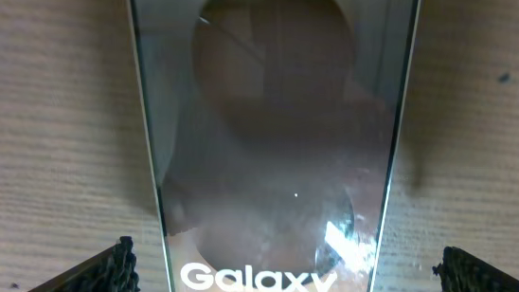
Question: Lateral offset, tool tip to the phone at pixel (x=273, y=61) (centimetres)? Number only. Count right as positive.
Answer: -0.5

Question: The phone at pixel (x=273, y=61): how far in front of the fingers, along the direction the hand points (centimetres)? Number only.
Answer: 1.9

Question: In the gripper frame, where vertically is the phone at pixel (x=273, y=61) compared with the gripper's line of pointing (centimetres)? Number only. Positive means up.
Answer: +5.8

